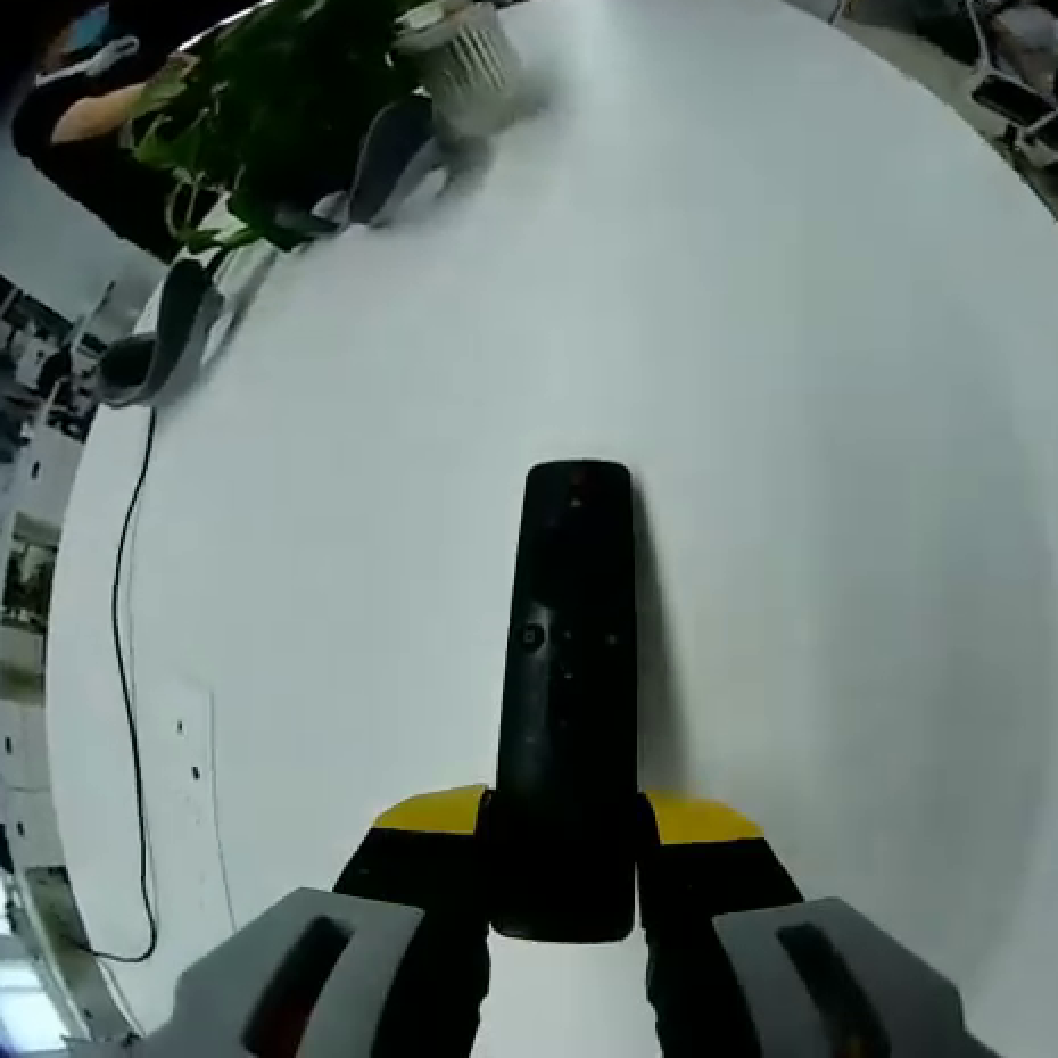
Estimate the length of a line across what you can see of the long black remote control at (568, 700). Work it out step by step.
Real span ≈ 3.5 cm
Edges: (503, 700), (635, 700)
Span in the image = 635 − 503 = 132 px
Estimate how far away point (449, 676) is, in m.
0.178
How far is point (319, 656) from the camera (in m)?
0.199
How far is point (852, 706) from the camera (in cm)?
13.5
